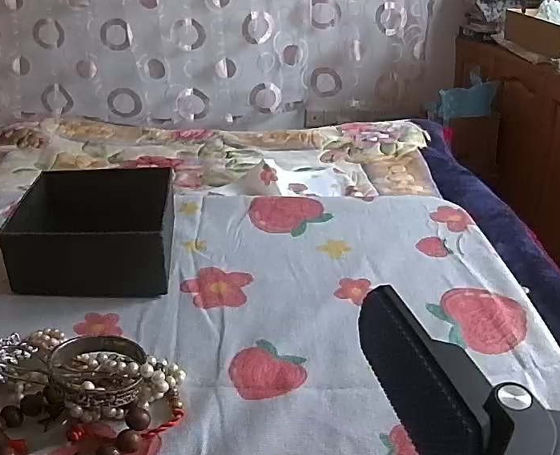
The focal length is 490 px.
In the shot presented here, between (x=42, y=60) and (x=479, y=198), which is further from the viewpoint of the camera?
(x=42, y=60)

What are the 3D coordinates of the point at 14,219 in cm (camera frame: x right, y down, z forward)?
(-21.1, -0.2, 35.5)

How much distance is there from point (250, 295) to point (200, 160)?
3.305ft

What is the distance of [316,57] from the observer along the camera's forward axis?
214.5 cm

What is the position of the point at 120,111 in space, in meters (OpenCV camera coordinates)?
(-0.736, -0.537, 2.166)

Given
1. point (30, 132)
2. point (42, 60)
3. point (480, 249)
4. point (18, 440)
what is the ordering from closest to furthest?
point (18, 440) → point (480, 249) → point (30, 132) → point (42, 60)

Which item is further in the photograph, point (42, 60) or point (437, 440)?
point (42, 60)

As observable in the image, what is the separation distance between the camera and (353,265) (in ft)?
1.373

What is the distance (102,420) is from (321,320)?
0.167m

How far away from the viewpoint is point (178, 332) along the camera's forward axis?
0.336 meters

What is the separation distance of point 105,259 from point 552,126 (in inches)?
65.30

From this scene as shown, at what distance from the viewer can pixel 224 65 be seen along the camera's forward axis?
2.120m

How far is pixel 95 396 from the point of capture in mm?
243

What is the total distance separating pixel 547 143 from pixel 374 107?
2.955ft

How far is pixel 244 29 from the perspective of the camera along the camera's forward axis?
2.055 m

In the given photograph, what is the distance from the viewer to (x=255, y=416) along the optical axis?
275 millimetres

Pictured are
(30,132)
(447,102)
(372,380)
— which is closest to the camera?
(372,380)

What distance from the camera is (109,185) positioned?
1.444ft

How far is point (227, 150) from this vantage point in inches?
55.25

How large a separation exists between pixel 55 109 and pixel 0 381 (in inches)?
85.75

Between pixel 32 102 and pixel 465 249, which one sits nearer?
pixel 465 249

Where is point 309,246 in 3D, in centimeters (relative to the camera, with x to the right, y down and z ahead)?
(2.7, 1.7, 44.4)

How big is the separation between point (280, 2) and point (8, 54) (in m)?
1.305
